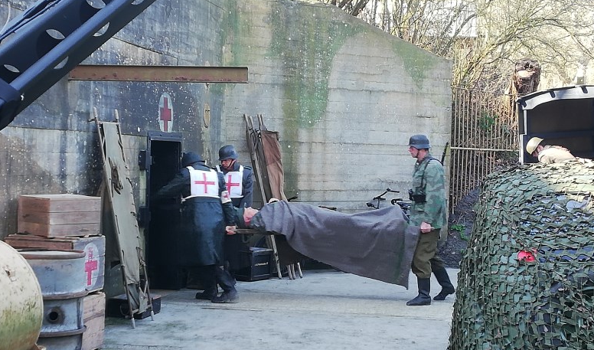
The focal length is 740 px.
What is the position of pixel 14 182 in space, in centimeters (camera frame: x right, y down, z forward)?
(-241, 7, 625)

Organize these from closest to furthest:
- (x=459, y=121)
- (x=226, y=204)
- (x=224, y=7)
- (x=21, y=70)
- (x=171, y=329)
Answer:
(x=21, y=70) < (x=171, y=329) < (x=226, y=204) < (x=224, y=7) < (x=459, y=121)

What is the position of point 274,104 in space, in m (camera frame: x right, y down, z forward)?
(-0.35, -1.10, 11.43)

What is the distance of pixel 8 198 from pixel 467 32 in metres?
13.5

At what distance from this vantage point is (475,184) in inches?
560

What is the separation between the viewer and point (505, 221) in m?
4.78

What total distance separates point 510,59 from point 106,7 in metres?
15.9

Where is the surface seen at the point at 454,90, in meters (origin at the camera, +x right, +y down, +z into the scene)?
(2.97, -1.59, 13.88)

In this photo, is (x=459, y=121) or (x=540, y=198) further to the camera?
(x=459, y=121)

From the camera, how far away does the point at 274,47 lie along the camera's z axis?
450 inches

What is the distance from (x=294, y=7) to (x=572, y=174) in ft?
24.2

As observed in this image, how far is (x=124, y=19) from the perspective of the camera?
5.24m

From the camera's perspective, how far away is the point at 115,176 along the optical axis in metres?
7.49

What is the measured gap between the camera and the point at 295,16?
37.9 ft

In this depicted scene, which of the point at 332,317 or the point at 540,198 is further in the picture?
the point at 332,317

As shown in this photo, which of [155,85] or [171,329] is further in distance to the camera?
[155,85]

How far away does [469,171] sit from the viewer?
14107mm

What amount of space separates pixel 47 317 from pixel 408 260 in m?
4.45

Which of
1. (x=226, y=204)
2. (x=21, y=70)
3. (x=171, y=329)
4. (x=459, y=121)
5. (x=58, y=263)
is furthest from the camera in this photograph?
(x=459, y=121)

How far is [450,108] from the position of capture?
1259cm

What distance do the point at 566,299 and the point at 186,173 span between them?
5.24 metres

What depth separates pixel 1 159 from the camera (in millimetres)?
6055

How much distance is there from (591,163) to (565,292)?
1.36 meters
